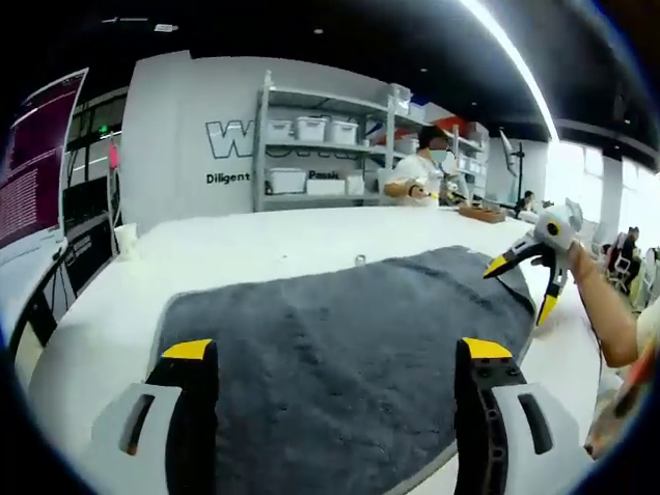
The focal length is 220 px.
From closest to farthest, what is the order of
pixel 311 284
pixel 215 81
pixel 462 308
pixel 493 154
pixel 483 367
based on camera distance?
pixel 483 367 → pixel 462 308 → pixel 311 284 → pixel 215 81 → pixel 493 154

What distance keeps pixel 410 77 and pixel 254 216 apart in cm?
334.7

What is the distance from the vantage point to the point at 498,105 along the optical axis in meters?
2.620

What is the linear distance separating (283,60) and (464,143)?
126.56 inches

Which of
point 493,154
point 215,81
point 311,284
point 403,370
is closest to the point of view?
point 403,370

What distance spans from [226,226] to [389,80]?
347.8 centimetres

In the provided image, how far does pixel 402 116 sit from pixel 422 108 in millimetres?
553

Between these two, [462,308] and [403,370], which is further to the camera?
[462,308]

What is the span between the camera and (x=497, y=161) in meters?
3.946

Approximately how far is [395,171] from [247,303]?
154.4 cm

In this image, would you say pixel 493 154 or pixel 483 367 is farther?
pixel 493 154

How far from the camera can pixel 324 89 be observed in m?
2.396

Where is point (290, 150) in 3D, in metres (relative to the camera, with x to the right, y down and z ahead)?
(-0.499, -1.194, 2.523)

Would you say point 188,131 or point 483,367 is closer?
point 483,367

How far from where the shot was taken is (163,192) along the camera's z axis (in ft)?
6.168

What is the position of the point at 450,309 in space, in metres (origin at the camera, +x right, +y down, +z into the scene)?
(0.176, 0.091, 0.278)

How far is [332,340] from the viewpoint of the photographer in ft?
0.748

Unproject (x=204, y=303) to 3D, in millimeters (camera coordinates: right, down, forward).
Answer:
(-180, 80, 273)

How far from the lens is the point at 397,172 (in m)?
1.528

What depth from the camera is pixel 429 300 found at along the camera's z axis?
1.001 feet

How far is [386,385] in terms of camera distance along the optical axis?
0.167m

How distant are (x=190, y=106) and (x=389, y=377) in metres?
2.878

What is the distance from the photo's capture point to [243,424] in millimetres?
120
